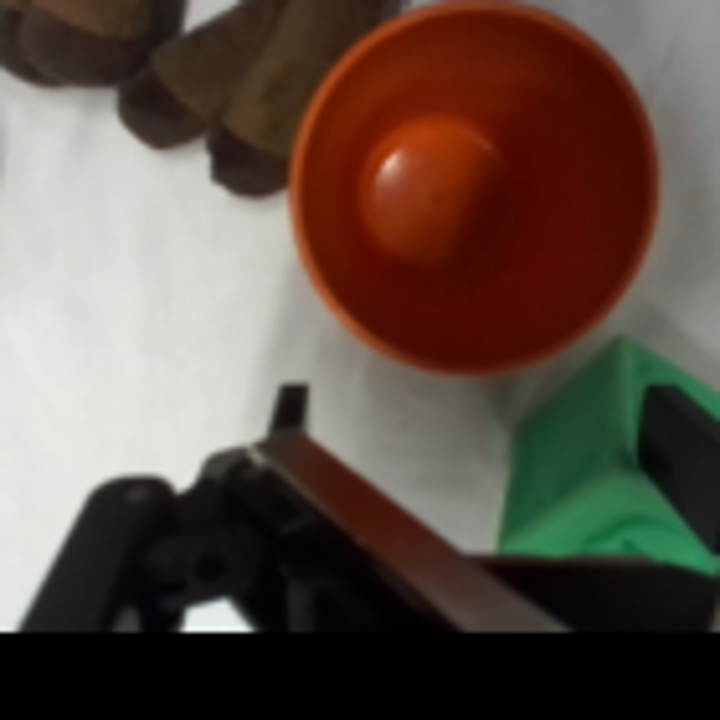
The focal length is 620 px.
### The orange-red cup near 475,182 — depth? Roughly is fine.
approximately 19 centimeters

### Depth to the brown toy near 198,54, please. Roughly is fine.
approximately 18 centimeters

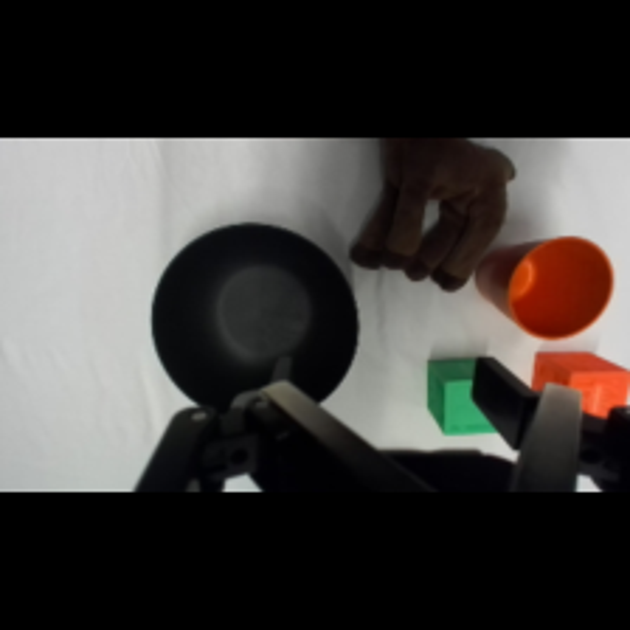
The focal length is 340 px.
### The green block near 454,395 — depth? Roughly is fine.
approximately 31 centimeters

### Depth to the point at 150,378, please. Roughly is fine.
approximately 37 centimeters

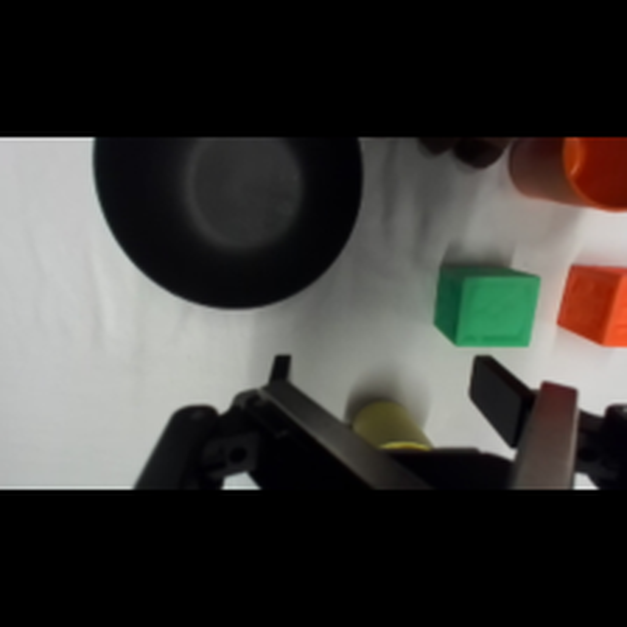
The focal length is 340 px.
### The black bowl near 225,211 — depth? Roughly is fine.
approximately 29 centimeters

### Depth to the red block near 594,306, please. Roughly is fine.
approximately 27 centimeters

